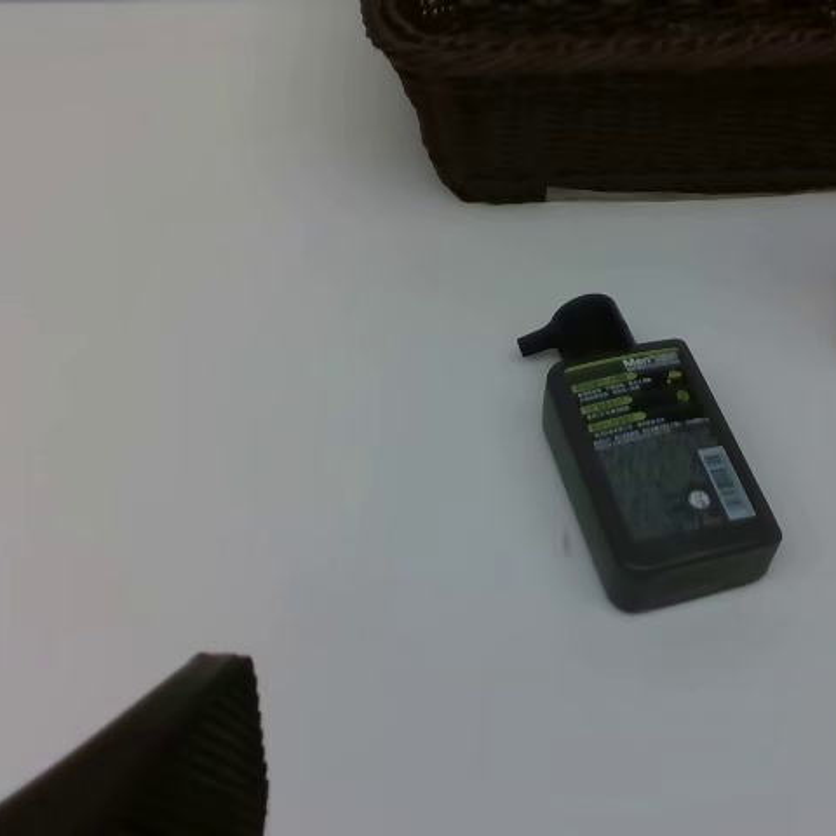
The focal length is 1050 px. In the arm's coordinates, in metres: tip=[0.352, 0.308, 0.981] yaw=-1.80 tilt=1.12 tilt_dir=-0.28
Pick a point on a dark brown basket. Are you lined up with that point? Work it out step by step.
Dark brown basket: at (690, 105)
Where the gripper would land if it went straight down: below the image
Error right in the image: about 0.077 m
Error up in the image: about 0.367 m
Image right, in the arm's axes = (cos(yaw), sin(yaw)) = (cos(-1.80), sin(-1.80)) = (-0.227, -0.974)
Image up, in the arm's axes = (-sin(yaw), cos(yaw)) = (0.974, -0.227)
Move = error right * image right + error up * image up = 0.077 * (-0.227, -0.974) + 0.367 * (0.974, -0.227) = (0.340, -0.158) m
Goal = tip + move = (0.352, 0.308) + (0.340, -0.158) = (0.692, 0.150) m
Length of the move = sqrt(0.340^2 + (-0.158)^2) = 0.375 m
Lined up (within 0.02 m)? 0.375 >= 0.02, so no
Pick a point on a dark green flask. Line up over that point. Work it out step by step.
Dark green flask: at (653, 472)
Where the gripper would land if it went straight down: below the image
Error right in the image: about 0.054 m
Error up in the image: about 0.185 m
Image right, in the arm's axes = (cos(yaw), sin(yaw)) = (cos(-1.80), sin(-1.80)) = (-0.227, -0.974)
Image up, in the arm's axes = (-sin(yaw), cos(yaw)) = (0.974, -0.227)
Move = error right * image right + error up * image up = 0.054 * (-0.227, -0.974) + 0.185 * (0.974, -0.227) = (0.168, -0.095) m
Goal = tip + move = (0.352, 0.308) + (0.168, -0.095) = (0.520, 0.213) m
Length of the move = sqrt(0.168^2 + (-0.095)^2) = 0.193 m
Lined up to begin with (within 0.02 m)? 0.193 >= 0.02, so no
